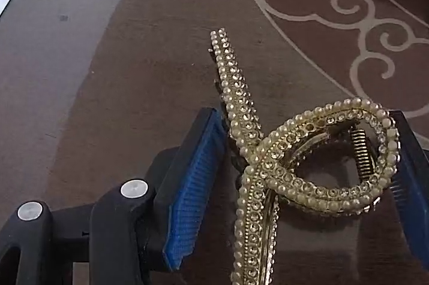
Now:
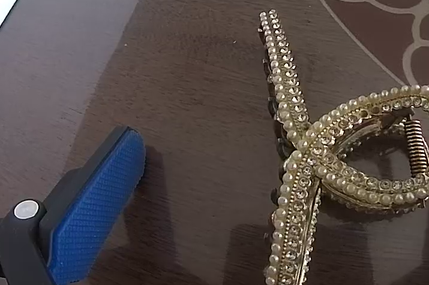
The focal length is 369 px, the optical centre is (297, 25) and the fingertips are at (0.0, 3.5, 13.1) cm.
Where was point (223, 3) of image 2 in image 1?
[180, 29]
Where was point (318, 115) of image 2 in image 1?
[269, 130]
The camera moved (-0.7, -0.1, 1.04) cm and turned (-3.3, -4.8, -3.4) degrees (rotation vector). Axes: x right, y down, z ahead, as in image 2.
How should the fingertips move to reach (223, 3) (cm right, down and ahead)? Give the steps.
Same point in image 1: (180, 29)
Lens distortion: small
Without the rotation = (180, 29) rotated by (3.3, 4.8, 3.4) degrees = (214, 2)
Disparity in x = 214 - 223 = -9 px, too small to triangulate
Depth ~ 14.9 cm
Right of the camera = (x - centre x) * depth / focal length = (223 - 297) * 14.9 / 369 = -3.0 cm
Down from the camera = (y - centre y) * depth / focal length = (3 - 25) * 14.9 / 369 = -0.9 cm
Offset = (right, down, depth) - fingertips = (-3.0, -0.9, 14.9) - (0.0, 3.5, 13.1) = (-3.0, -4.4, 1.8) cm
Between the fingers? no
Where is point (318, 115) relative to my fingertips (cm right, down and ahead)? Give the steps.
Same point in image 1: (269, 130)
Lens distortion: small
Without the rotation = (269, 130) rotated by (3.3, 4.8, 3.4) degrees = (295, 106)
Disparity in x = 295 - 318 = -23 px
Pixels from centre = 295 - 297 = -2 px
Depth = (focal length * move right - pixels from centre * move ahead) / disparity = (369 * (-0.7) - (-2) * 1.04) / (-23) = (-258.3 - (-2.08)) / (-23) = -256.22 / (-23) = 11.1 cm
Right of the camera = (x - centre x) * depth / focal length = (318 - 297) * 11.1 / 369 = 0.6 cm
Down from the camera = (y - centre y) * depth / focal length = (115 - 25) * 11.1 / 369 = 2.7 cm
Offset = (right, down, depth) - fingertips = (0.6, 2.7, 11.1) - (0.0, 3.5, 13.1) = (0.6, -0.8, -2.0) cm
Between the fingers? maybe
